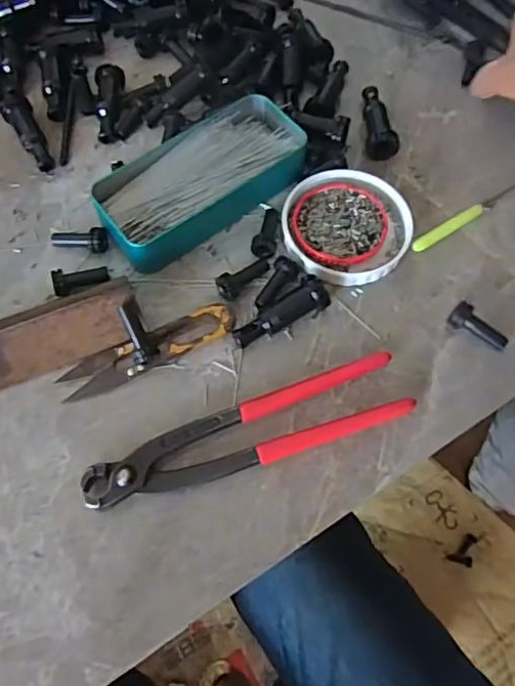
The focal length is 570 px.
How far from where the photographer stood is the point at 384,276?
0.395 metres

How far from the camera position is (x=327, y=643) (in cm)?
48.1

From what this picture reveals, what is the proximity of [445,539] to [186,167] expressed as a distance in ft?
3.078

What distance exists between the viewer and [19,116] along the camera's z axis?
43.2cm

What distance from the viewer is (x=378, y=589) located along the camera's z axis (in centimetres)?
51.1

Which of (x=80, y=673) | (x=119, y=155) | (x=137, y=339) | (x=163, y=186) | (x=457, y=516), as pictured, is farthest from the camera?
(x=457, y=516)

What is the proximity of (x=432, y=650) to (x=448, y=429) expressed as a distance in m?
0.238

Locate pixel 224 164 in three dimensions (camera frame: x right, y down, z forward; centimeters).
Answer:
(-2.4, -12.9, 40.2)

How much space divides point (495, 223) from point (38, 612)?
388 mm

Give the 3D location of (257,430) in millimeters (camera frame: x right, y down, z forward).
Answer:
(0, 52, 349)

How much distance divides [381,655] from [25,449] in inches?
12.83

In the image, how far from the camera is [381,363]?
0.367m

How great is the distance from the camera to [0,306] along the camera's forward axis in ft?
1.259

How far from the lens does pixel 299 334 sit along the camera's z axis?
37.9 cm

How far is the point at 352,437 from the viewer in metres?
0.354

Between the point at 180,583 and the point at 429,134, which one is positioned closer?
the point at 180,583

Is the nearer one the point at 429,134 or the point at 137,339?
the point at 137,339

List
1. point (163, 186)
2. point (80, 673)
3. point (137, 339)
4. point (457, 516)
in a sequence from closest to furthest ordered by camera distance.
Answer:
point (80, 673) → point (137, 339) → point (163, 186) → point (457, 516)

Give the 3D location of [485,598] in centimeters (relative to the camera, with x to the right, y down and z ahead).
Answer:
(40.9, 45.7, 106.9)

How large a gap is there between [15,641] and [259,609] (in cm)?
26.5

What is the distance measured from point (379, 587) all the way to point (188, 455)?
0.270 m

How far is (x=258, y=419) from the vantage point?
13.83 inches
